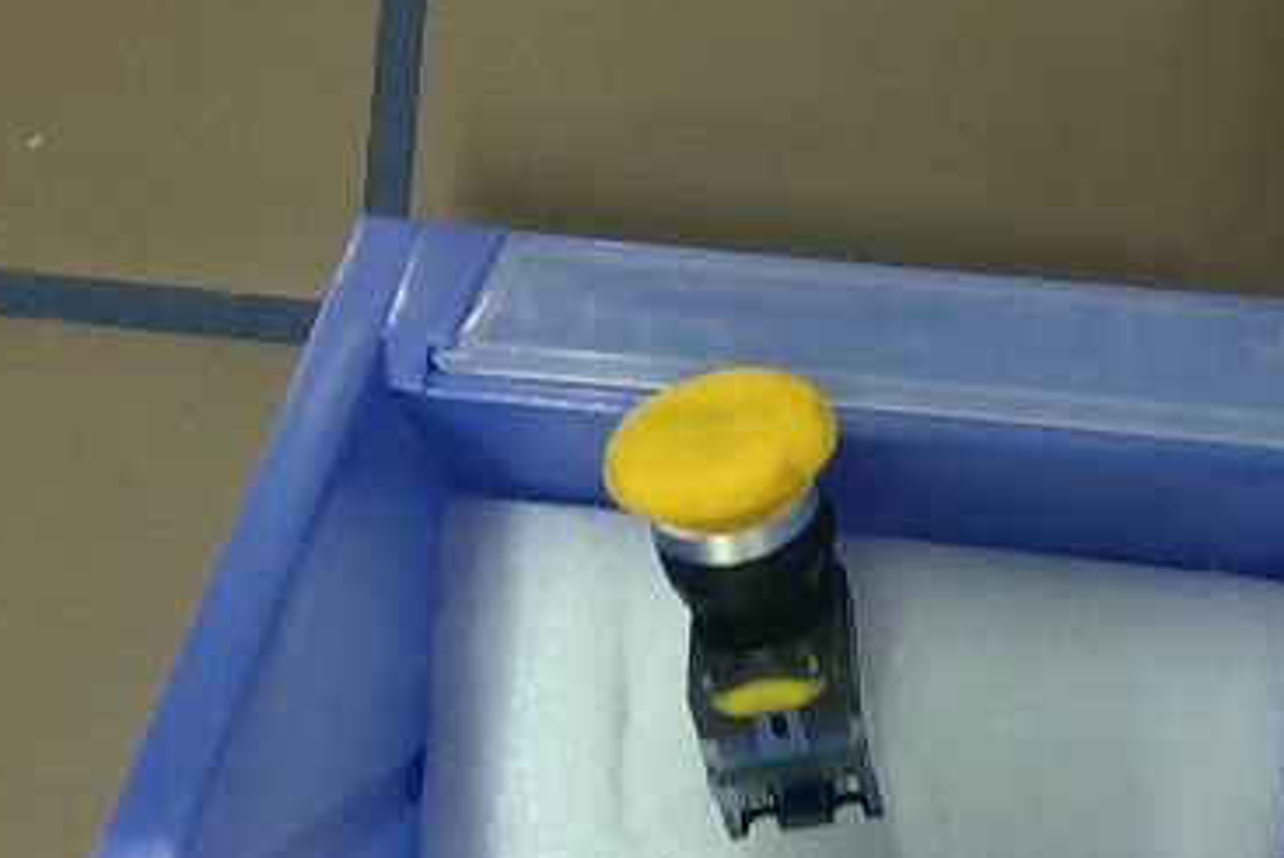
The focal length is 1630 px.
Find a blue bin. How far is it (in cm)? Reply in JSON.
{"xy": [1254, 439], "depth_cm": 27.0}
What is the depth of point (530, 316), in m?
0.28
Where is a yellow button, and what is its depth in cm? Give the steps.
Location: (715, 457)
Opposite edges: (607, 451), (830, 451)
Size in the image = 830 - 607 = 223 px
Actual size ≈ 3.5 cm
Depth = focal length × actual size / size in the image = 1630 × 3.5 / 223 = 25.6 cm
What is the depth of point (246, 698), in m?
0.23
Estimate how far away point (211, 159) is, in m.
0.34
